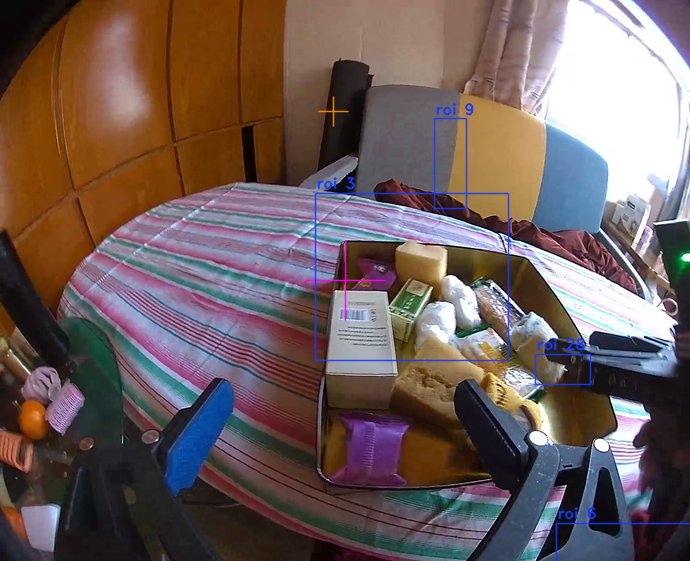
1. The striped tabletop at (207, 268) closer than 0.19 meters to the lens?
no
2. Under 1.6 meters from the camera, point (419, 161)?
yes
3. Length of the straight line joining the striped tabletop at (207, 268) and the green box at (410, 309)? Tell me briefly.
I'd say 0.308 meters.
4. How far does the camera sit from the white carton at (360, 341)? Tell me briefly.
I'd say 0.207 meters.
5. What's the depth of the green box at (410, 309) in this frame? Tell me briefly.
Roughly 0.268 meters from the viewpoint.
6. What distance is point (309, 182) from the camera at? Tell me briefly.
Approximately 0.714 meters.
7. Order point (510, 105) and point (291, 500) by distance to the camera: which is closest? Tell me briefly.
Point (291, 500) is nearer the lens.
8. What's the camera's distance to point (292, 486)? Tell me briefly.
I'd say 0.167 meters.
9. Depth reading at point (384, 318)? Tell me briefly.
It's 0.226 meters away.
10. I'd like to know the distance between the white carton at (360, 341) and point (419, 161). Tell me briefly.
roughly 0.946 meters
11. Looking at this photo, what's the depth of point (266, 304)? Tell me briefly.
0.318 meters from the camera.
